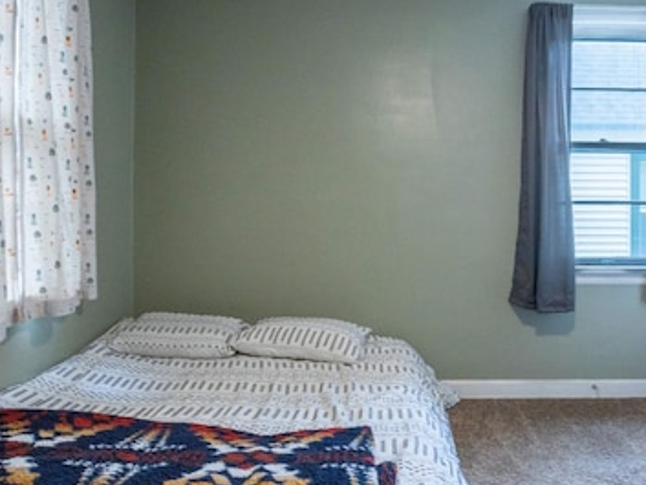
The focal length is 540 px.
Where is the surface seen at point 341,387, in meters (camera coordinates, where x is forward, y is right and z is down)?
(2.21, 0.08, 0.58)

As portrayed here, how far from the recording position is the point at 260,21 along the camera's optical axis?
10.3 ft

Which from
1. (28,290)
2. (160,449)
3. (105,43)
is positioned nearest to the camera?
(160,449)

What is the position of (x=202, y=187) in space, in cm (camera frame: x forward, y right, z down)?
(322, -70, -33)

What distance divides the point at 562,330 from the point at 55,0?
3.05m

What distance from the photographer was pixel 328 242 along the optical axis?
3.17 meters

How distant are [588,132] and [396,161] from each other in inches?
46.0

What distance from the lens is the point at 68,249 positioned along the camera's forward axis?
238cm

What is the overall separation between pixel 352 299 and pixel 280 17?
1709mm

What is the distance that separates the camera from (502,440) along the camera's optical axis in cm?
257

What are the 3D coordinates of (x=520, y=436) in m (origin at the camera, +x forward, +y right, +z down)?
(2.60, 0.97, 0.94)

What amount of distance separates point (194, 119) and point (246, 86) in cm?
36

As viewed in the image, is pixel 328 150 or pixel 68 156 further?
pixel 328 150

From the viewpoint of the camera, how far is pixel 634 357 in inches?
120

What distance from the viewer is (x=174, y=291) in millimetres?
3271

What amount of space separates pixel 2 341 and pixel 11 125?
0.78 metres

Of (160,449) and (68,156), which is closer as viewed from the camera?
(160,449)

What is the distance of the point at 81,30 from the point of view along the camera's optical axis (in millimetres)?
2471

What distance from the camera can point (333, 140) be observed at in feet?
10.3

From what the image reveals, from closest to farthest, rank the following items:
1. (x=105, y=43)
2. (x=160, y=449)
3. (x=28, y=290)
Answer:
(x=160, y=449), (x=28, y=290), (x=105, y=43)

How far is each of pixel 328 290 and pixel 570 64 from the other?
74.7 inches

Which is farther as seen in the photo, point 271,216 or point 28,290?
point 271,216

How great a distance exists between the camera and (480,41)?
301 centimetres
